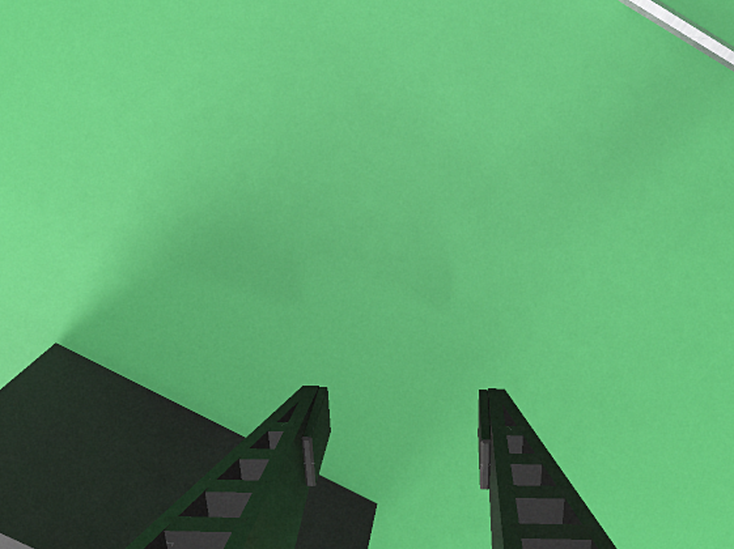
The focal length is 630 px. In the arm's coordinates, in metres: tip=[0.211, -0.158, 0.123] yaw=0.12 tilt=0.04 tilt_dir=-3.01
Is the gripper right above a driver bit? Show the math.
Driver bit: pixel (650, 8)
Where the gripper would land: (419, 330)
Error right in the image ≈ 0.045 m
Error up in the image ≈ 0.074 m
Image right, in the arm's axes = (cos(yaw), sin(yaw)) = (cos(0.12), sin(0.12)) = (0.993, 0.120)
Image up, in the arm's axes = (-sin(yaw), cos(yaw)) = (-0.120, 0.993)
Move = error right × image right + error up × image up = 0.045 × (0.993, 0.120) + 0.074 × (-0.120, 0.993) = (0.036, 0.079) m
Goal = tip + move = (0.211, -0.158) + (0.036, 0.079) = (0.247, -0.079) m
Length of the move = √(0.036² + 0.079²) = 0.087 m
Lined up (within 0.02 m)? 0.087 ≥ 0.02, so no
